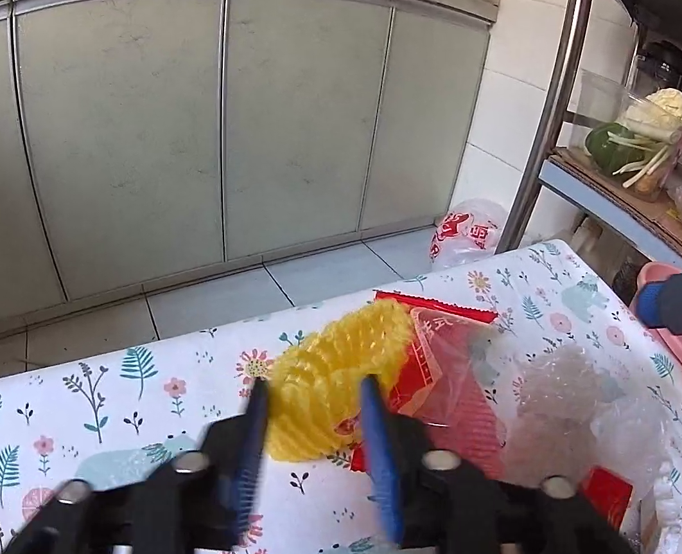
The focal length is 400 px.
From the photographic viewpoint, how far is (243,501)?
2.77 inches

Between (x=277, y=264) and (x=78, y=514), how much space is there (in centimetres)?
102.8

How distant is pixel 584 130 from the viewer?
51.5 centimetres

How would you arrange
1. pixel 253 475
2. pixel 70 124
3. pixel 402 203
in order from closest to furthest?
pixel 253 475
pixel 70 124
pixel 402 203

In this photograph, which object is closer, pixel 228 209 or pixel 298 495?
pixel 298 495

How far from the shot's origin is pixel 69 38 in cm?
46.2

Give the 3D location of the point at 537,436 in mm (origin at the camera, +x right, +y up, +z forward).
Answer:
(113, -89, 193)

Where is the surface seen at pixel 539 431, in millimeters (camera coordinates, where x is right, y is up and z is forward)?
(116, -87, 196)

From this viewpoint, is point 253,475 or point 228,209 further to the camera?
point 228,209

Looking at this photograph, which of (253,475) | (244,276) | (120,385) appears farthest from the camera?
(244,276)

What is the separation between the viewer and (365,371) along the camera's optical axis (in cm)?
12.6

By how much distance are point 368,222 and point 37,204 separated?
2.826 feet

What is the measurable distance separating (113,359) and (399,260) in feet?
3.416

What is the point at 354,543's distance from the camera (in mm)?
139

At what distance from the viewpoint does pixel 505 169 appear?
42.16 inches

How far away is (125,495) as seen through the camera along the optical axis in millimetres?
68

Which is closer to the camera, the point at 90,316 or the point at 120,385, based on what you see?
the point at 120,385

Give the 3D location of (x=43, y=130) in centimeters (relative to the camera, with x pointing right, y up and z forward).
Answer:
(-52.6, 27.0, 52.5)

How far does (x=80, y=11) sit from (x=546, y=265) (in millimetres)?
765

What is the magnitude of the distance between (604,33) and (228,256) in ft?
3.641

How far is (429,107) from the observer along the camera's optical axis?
99.7 centimetres

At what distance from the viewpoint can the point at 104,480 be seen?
0.448 feet

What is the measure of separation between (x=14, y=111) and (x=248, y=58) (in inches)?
18.08
